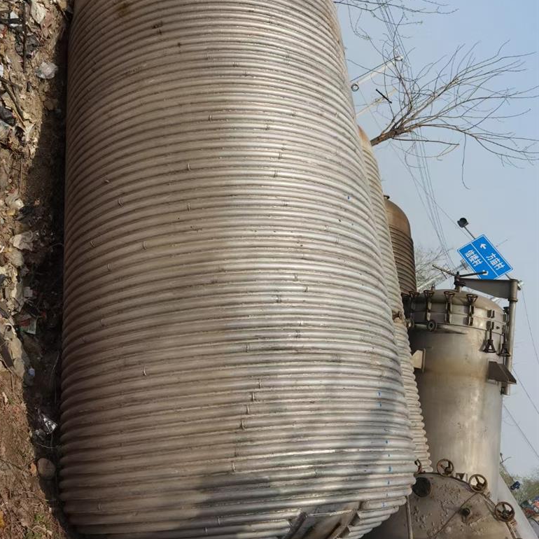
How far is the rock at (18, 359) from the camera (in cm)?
340.0
